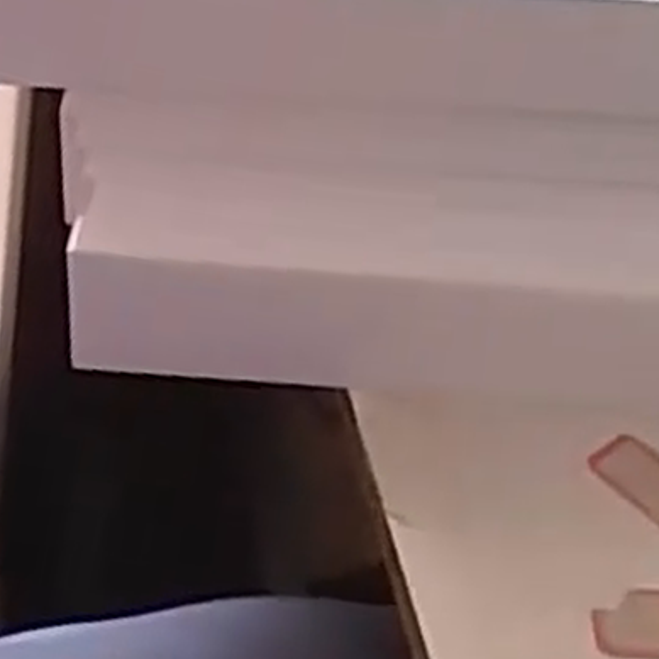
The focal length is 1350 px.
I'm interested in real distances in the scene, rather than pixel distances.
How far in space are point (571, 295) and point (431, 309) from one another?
1.73 inches

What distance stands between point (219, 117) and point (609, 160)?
138 mm

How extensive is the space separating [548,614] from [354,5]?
0.209 metres

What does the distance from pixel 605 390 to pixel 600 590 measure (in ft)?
0.241

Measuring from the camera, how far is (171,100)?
47.1 cm

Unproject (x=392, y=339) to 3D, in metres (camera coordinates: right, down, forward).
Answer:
(0.020, 0.003, 0.434)

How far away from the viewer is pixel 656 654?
15.27 inches

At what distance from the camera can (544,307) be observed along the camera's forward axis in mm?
422

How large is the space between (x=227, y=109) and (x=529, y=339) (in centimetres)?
13.5

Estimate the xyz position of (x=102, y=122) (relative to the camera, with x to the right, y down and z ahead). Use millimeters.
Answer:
(-80, -73, 473)

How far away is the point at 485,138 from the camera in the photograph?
48.2 cm

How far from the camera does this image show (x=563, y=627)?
1.285ft

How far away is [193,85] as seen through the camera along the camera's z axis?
468 mm

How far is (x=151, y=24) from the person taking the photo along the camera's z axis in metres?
0.464

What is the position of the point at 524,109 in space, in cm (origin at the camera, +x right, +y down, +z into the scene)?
(7.1, -8.1, 48.9)

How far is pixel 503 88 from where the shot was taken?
483mm

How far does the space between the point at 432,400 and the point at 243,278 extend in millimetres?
77

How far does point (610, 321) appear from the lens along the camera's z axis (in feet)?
1.397
